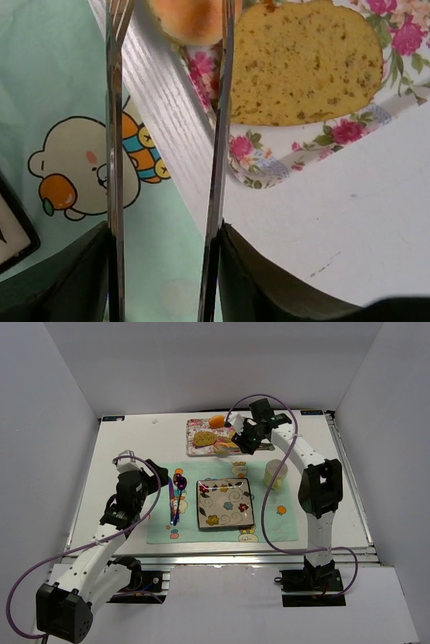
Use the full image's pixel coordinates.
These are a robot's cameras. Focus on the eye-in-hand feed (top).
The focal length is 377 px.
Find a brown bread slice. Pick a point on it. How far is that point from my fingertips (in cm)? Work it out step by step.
Where the fingertips would meet: pixel (164, 229), depth ≈ 14.9 cm
Brown bread slice: pixel (304, 62), depth ≈ 23.8 cm
Forward = object depth - fingertip depth = 23.8 - 14.9 = 8.9 cm
Right of the fingertips ≈ 8.5 cm
Down from the fingertips ≈ -9.6 cm
Total distance = sqrt(forward^2 + right^2 + down^2) = sqrt(8.9^2 + 8.5^2 + (-9.6)^2) = 15.6 cm
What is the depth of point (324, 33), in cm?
23.5
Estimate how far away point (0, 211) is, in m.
0.233
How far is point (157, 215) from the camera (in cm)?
27.3
